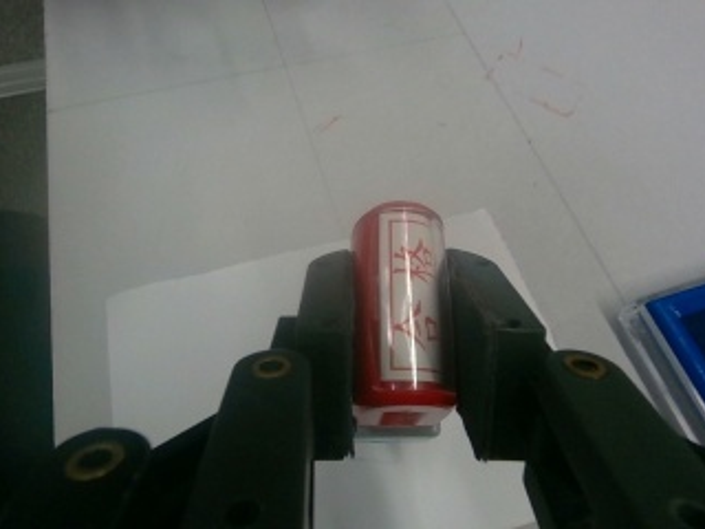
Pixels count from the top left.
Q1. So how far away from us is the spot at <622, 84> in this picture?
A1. The spot at <622, 84> sits about 22.4 cm away.

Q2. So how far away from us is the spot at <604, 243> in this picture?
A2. The spot at <604, 243> sits about 18.5 cm away.

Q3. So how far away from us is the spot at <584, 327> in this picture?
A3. The spot at <584, 327> sits about 16.9 cm away.

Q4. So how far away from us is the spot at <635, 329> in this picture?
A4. The spot at <635, 329> sits about 16.3 cm away.

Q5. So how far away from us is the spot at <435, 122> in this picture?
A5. The spot at <435, 122> sits about 21.1 cm away.

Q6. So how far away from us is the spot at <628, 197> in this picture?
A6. The spot at <628, 197> sits about 19.5 cm away.

